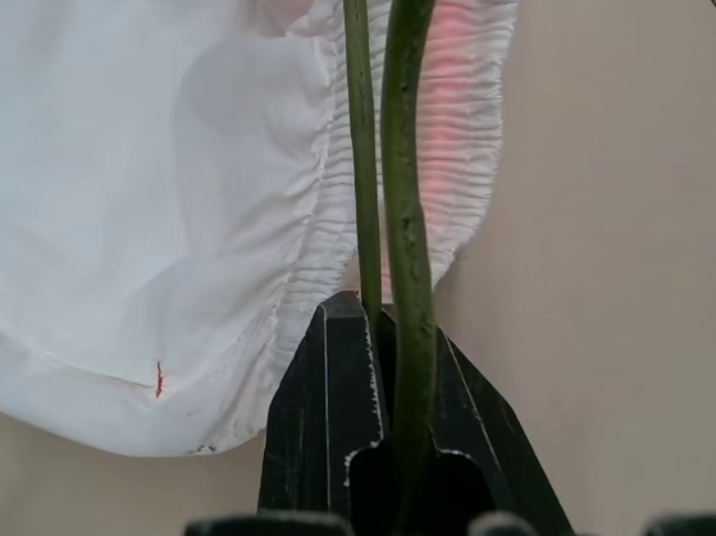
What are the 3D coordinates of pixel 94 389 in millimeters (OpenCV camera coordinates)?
(-70, 32, 129)

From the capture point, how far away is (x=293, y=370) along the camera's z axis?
0.229 feet

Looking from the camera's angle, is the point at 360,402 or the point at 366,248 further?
the point at 366,248

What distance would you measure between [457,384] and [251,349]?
0.209 feet

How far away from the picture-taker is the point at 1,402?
5.72 inches

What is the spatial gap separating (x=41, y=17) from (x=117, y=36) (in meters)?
0.03

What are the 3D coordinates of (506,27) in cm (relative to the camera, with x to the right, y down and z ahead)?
(3.2, -5.2, 11.1)

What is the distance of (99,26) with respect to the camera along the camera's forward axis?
185 mm

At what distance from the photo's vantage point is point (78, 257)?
0.17 meters

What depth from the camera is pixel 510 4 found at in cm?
11.1

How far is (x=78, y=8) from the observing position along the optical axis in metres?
0.18

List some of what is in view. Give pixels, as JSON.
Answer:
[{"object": "wire", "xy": [404, 165]}]

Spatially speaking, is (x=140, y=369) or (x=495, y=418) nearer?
(x=495, y=418)

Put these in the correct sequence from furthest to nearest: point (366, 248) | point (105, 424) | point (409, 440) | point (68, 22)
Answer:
point (68, 22)
point (105, 424)
point (366, 248)
point (409, 440)

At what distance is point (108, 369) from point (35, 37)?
13.3 centimetres

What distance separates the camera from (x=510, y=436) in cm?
6.2

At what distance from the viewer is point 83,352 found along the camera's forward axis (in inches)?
5.48
